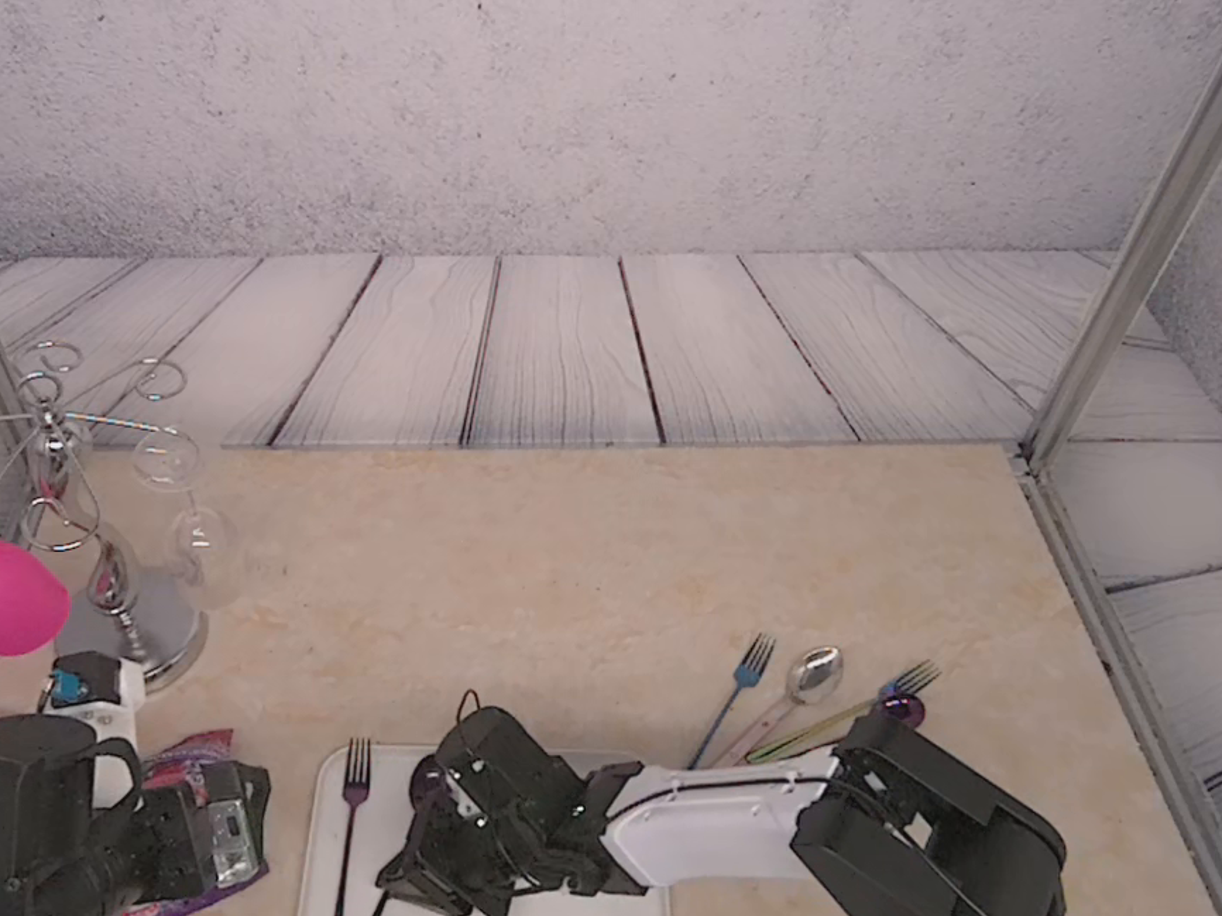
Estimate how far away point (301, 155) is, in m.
1.002
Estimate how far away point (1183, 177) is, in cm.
98.5
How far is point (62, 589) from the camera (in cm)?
95.5
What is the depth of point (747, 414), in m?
1.239
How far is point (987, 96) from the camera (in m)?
0.956
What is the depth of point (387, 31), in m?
0.915
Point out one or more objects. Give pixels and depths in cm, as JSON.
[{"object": "purple metal fork", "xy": [356, 755], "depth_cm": 97.4}, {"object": "blue handled fork", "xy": [749, 668], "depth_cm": 104.7}, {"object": "chrome glass holder stand", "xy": [123, 535], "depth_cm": 99.5}, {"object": "purple Fox's candy bag", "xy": [174, 762], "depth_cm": 95.9}, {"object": "pink plastic wine glass", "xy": [7, 596], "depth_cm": 87.8}, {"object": "clear wine glass", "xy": [213, 562], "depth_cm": 95.5}]
